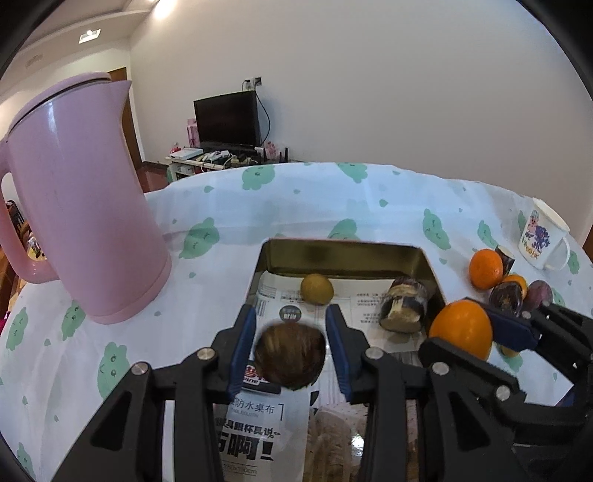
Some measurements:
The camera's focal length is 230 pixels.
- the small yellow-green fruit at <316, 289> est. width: 3 centimeters
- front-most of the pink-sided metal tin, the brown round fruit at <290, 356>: The brown round fruit
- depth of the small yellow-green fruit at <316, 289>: 18 centimeters
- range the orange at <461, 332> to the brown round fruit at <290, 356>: 8 centimeters
